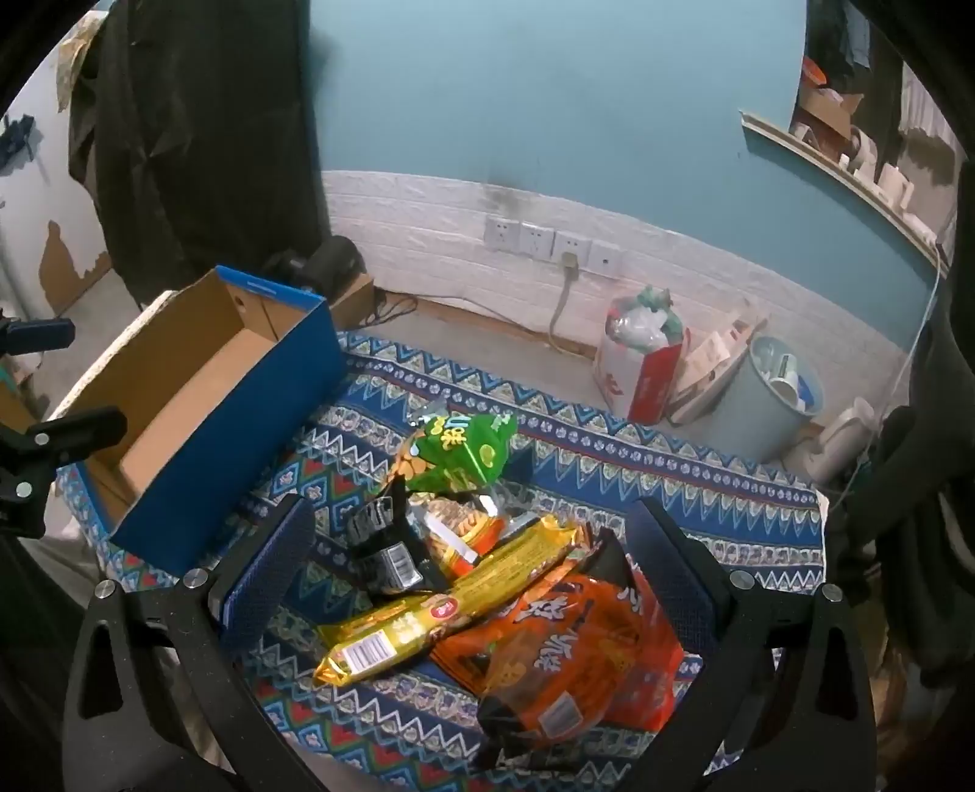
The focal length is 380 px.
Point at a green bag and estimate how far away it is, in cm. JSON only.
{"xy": [457, 451], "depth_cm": 29.1}
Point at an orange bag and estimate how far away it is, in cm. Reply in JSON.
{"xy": [561, 657], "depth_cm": 16.6}
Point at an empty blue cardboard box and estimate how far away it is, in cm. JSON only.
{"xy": [202, 390], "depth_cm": 41.1}
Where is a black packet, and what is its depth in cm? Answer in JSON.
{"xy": [381, 541], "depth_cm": 24.3}
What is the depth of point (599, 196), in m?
0.716
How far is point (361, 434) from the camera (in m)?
0.372
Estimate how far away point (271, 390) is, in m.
0.319
